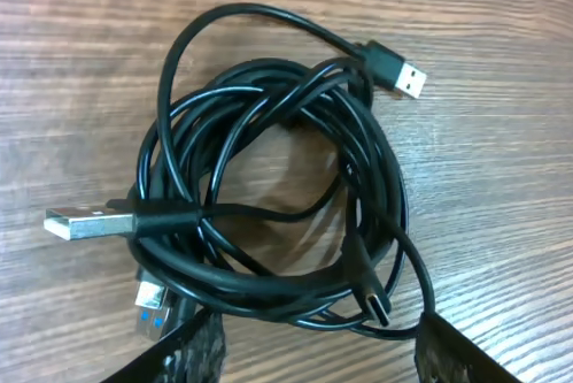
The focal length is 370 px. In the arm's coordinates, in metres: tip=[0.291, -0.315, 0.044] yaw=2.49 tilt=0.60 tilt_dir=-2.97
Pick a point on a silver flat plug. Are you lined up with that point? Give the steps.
Silver flat plug: at (87, 222)
Where the gripper would land if lowered straight down: (299, 308)
Offset right in the picture ≈ -0.053 m
Offset up in the picture ≈ 0.027 m
Picture right, in the arm's axes = (cos(yaw), sin(yaw)) = (cos(2.49), sin(2.49)) = (-0.795, 0.606)
Picture up, in the arm's axes = (-sin(yaw), cos(yaw)) = (-0.606, -0.795)
Move = offset right × picture right + offset up × picture up = -0.053 × (-0.795, 0.606) + 0.027 × (-0.606, -0.795) = (0.026, -0.054) m
Target = tip + move = (0.291, -0.315) + (0.026, -0.054) = (0.317, -0.369) m
Distance to move = √(0.026² + (-0.054)²) = 0.060 m
Lined up (within 0.02 m)? 0.060 ≥ 0.02, so no
